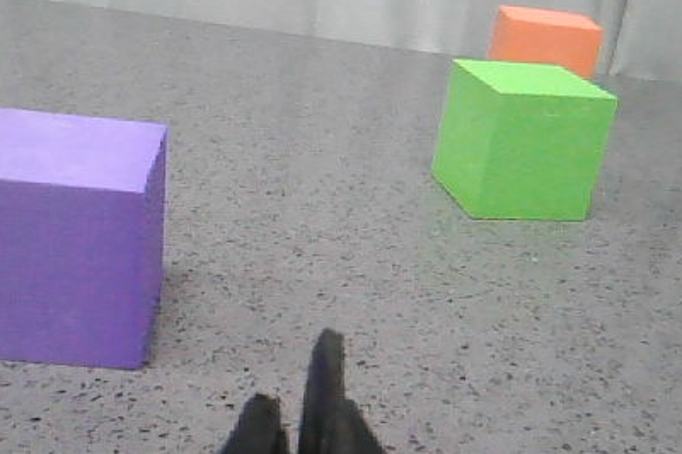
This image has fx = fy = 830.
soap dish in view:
No.
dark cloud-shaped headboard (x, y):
Not in frame.
the green cube physical width (meters):
0.081
